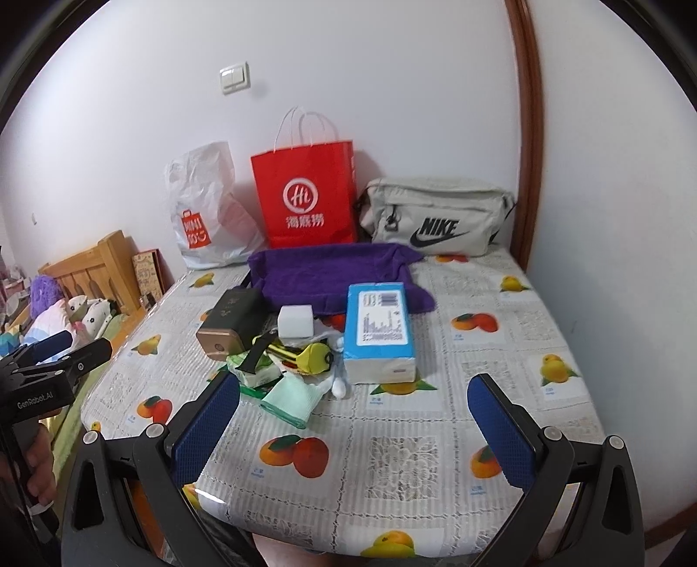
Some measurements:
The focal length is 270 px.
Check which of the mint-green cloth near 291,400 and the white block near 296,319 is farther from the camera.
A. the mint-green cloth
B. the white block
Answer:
B.
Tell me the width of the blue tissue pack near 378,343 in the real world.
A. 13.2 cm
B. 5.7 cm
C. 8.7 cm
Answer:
C.
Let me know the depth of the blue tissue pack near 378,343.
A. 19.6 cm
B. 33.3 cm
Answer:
B.
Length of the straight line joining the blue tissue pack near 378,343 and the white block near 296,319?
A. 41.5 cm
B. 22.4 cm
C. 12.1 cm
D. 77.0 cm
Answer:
C.
